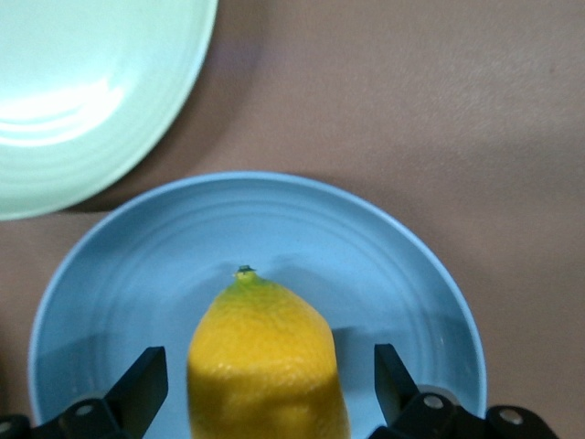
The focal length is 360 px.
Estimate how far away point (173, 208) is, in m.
0.15
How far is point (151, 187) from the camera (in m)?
0.16
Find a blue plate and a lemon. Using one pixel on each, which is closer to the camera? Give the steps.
Blue plate: at (366, 265), depth ~ 15.4 cm
Lemon: at (266, 357), depth ~ 11.9 cm
Depths: 11.9 < 15.4
Answer: lemon
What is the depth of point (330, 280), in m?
0.15
